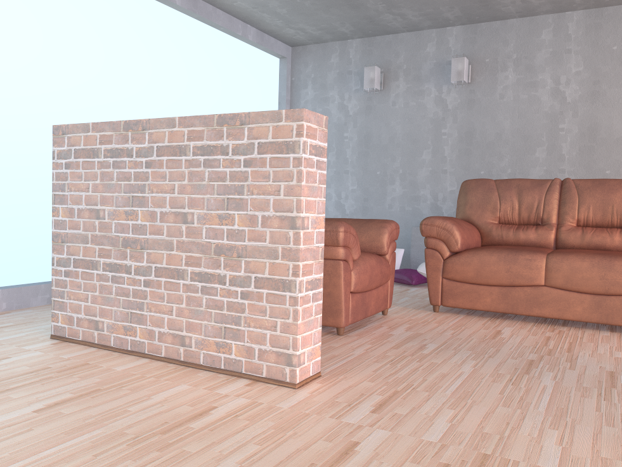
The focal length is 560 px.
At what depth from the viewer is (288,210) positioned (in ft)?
6.99

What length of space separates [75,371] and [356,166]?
13.6ft

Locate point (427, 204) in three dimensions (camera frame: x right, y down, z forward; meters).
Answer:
(1.16, -0.29, 5.60)

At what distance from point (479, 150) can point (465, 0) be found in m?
1.35

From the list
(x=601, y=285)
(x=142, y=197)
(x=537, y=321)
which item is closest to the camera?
(x=142, y=197)

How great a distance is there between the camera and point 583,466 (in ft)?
5.10

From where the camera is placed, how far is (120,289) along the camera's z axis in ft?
8.41

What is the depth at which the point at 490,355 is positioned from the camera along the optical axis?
8.94 ft

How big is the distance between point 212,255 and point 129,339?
0.62 metres

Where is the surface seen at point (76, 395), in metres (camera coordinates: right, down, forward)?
(-0.83, 0.58, 1.99)

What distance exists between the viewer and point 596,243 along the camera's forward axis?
3858mm

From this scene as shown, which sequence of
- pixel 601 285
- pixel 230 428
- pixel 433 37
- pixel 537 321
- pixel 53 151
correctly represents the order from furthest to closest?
pixel 433 37
pixel 537 321
pixel 601 285
pixel 53 151
pixel 230 428

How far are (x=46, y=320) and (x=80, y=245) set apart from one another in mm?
816

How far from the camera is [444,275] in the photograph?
3774 mm

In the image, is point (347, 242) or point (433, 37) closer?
point (347, 242)

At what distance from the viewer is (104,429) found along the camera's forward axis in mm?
1700

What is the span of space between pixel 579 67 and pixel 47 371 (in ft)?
15.7

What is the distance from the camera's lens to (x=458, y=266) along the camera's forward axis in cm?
372

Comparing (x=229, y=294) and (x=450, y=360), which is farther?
(x=450, y=360)

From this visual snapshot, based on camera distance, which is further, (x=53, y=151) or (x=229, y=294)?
(x=53, y=151)

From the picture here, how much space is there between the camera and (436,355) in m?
2.71

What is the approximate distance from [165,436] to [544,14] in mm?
4938

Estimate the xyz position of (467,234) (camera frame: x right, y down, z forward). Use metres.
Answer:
(1.09, 0.01, 3.94)
